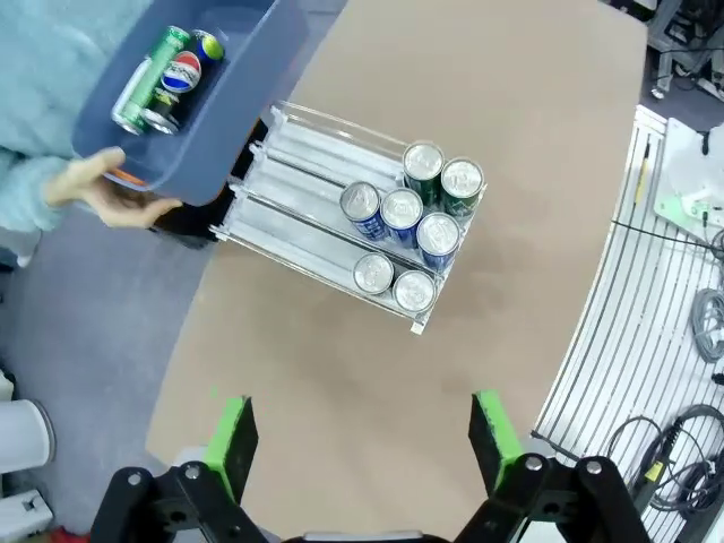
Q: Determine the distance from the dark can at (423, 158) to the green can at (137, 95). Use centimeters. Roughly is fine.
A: About 35 cm.
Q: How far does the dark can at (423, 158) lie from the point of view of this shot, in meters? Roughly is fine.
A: About 0.49 m.
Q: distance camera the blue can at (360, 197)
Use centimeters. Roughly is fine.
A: About 50 cm.
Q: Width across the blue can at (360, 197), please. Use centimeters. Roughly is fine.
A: About 4 cm.
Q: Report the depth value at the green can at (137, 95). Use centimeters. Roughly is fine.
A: About 38 cm.
